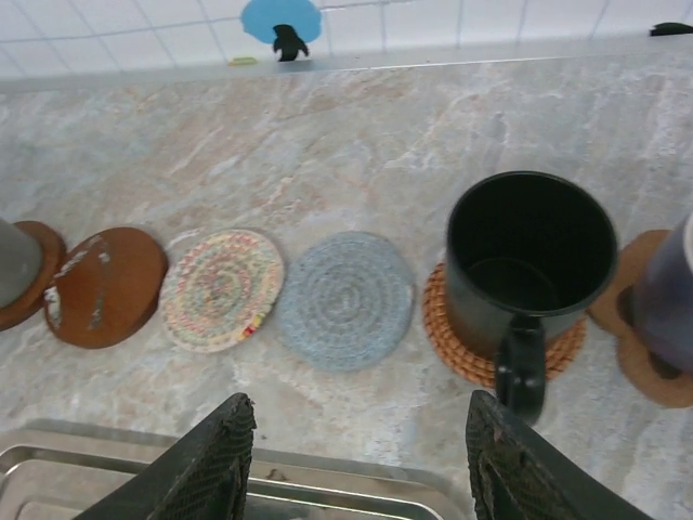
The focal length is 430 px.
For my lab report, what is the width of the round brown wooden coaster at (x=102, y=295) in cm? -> 10.7 cm
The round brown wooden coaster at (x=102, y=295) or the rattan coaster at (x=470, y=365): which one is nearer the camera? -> the rattan coaster
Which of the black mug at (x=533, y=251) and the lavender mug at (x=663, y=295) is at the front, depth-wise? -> the lavender mug
